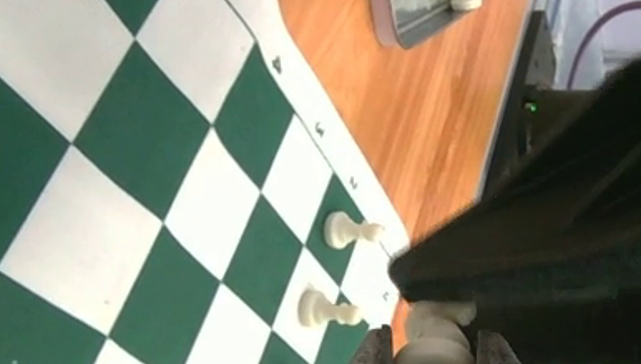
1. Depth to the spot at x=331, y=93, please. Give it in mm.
310 mm
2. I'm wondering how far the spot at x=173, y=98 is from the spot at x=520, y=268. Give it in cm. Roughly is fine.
13 cm
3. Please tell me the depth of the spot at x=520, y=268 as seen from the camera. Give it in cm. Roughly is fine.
13 cm
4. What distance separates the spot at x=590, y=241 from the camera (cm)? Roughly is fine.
13 cm
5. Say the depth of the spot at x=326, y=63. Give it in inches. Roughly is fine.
12 in
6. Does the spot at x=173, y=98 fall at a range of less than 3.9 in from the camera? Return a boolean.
false
